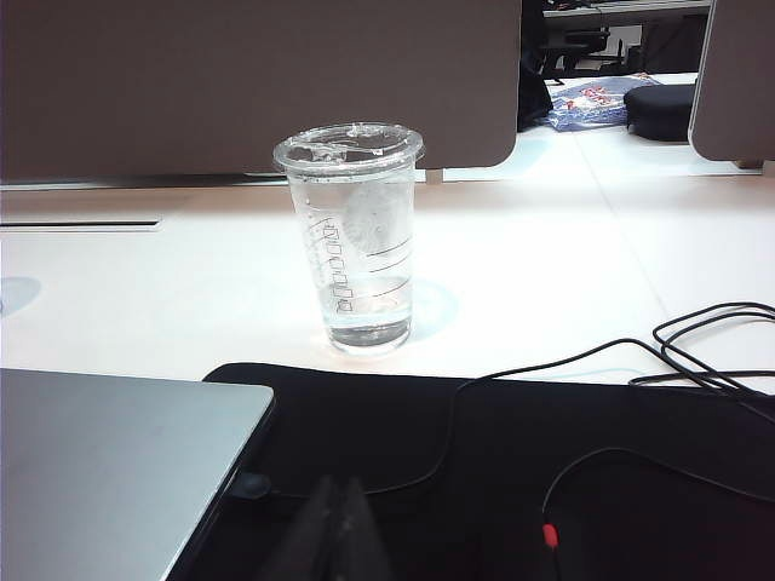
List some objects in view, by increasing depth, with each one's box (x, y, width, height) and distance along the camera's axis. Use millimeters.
black desk mat: [190, 363, 585, 218], 261 mm
silver laptop: [0, 369, 272, 212], 281 mm
clear plastic cup: [274, 122, 150, 231], 327 mm
black cable: [364, 301, 411, 195], 344 mm
black cable: [628, 369, 147, 32], 355 mm
gray desk divider panel: [690, 0, 85, 161], 646 mm
gray desk divider panel: [1, 0, 520, 182], 715 mm
clear plastic bag: [545, 74, 115, 58], 981 mm

